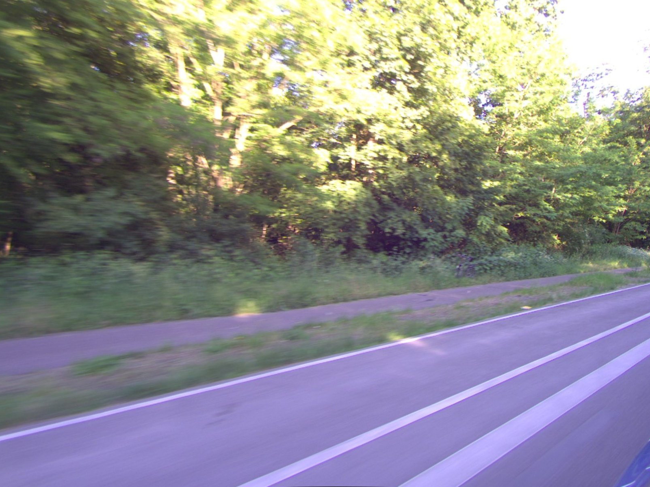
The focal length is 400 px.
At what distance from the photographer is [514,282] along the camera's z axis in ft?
49.4

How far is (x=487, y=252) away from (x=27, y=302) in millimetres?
16810

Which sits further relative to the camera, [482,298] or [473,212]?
[473,212]

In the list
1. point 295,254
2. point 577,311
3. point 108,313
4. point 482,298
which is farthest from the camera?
point 295,254

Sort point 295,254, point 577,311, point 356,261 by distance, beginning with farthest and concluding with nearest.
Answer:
point 356,261 → point 295,254 → point 577,311

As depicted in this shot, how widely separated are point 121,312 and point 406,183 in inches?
498

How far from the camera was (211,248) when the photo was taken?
11512 mm

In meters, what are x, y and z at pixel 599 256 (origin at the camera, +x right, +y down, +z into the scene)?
(18.55, 0.84, 26.64)

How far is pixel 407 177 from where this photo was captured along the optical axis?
15202mm

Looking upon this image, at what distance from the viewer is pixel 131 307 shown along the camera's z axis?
25.5ft

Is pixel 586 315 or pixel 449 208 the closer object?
pixel 586 315

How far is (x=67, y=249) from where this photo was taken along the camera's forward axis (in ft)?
29.6

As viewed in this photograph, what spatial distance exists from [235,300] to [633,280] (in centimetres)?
1630

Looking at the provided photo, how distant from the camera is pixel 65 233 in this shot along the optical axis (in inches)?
364

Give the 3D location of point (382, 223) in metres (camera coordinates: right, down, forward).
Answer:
(2.21, -0.75, 15.24)

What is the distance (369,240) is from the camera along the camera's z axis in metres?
17.8

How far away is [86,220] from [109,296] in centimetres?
191

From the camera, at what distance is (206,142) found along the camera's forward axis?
28.3ft

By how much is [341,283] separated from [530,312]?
4.90 meters

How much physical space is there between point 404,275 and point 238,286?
590 cm

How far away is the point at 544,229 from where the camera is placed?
79.9 feet

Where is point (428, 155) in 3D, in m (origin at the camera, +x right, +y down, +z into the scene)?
(4.50, -3.66, 17.24)

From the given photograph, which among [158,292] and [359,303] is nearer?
[158,292]
